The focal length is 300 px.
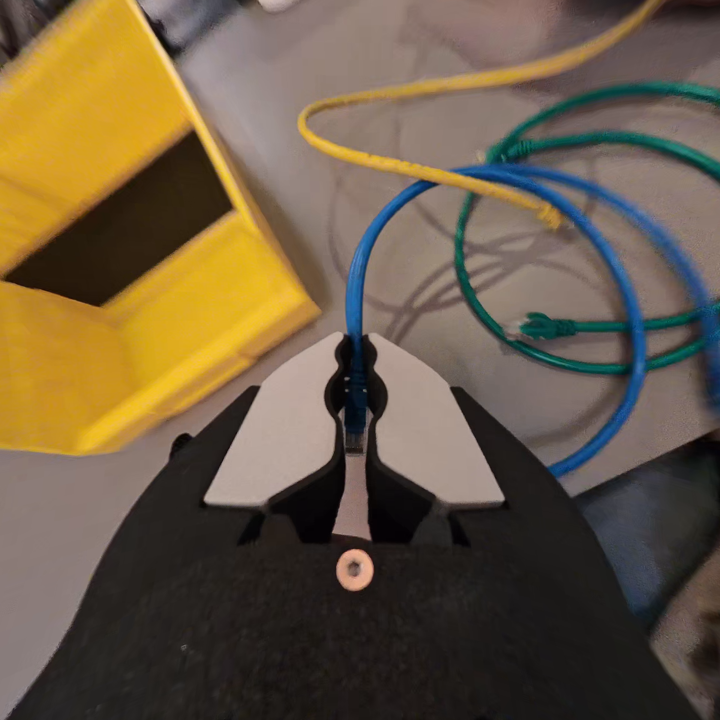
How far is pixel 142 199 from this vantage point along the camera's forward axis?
0.24 metres

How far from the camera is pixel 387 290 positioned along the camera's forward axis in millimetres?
234

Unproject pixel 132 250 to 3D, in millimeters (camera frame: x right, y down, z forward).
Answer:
(-203, -98, 270)

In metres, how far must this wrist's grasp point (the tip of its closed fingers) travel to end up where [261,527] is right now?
0.10

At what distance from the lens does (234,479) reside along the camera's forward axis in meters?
0.07

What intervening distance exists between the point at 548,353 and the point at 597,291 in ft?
0.18

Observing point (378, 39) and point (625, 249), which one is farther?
point (378, 39)

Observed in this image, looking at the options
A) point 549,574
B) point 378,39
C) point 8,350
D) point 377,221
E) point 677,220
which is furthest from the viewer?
point 378,39

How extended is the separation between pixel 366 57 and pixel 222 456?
0.38 m

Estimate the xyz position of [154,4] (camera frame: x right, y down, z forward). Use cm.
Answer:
(-27.4, -47.4, 40.3)

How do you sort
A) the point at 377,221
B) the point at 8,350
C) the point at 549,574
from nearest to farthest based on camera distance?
the point at 549,574, the point at 377,221, the point at 8,350

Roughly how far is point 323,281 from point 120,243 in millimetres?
178

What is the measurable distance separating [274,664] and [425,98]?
1.146ft

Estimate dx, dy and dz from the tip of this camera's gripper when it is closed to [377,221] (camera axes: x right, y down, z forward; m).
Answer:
(0.010, -0.055, -0.001)

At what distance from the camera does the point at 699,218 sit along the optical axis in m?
0.19

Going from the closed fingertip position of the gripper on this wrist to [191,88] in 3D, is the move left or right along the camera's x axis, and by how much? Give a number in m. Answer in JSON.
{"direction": "left", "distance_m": 0.193}

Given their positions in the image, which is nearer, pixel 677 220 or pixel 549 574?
pixel 549 574

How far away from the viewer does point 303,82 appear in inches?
11.86

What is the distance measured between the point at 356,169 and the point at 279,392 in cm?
24.7

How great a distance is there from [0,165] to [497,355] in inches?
18.32

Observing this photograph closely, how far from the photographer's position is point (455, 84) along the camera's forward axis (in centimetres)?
25.1

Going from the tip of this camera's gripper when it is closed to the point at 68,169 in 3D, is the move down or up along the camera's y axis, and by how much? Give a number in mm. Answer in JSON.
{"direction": "up", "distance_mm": 180}

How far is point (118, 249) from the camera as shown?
262 millimetres

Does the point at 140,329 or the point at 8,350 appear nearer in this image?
the point at 8,350

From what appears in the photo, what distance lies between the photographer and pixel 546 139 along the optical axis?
0.21 metres

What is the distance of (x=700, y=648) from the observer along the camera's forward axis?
17.4cm

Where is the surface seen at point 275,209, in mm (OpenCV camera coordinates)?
(-78, -139, 280)
